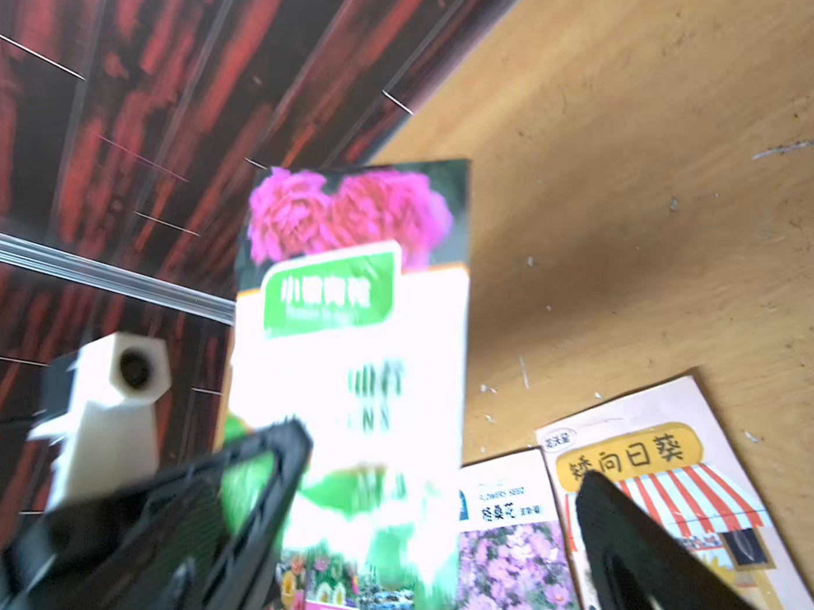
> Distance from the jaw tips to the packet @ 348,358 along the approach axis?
5.8 cm.
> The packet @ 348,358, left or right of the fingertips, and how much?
Left 1.6 cm.
